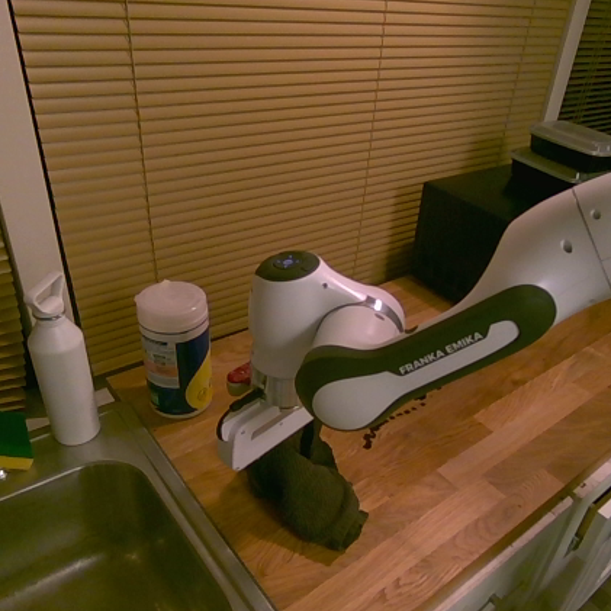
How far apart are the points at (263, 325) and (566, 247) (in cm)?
31.5
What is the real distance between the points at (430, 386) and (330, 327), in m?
0.126
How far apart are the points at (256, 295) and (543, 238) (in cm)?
29.5
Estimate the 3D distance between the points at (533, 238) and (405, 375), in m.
0.168
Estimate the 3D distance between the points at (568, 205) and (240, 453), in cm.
45.1
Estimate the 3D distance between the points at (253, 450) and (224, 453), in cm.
3.6
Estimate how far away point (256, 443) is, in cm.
71.2
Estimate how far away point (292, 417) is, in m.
0.746
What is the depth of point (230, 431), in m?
0.681
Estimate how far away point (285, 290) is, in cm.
60.6
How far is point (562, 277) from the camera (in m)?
0.508
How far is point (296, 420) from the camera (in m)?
0.757
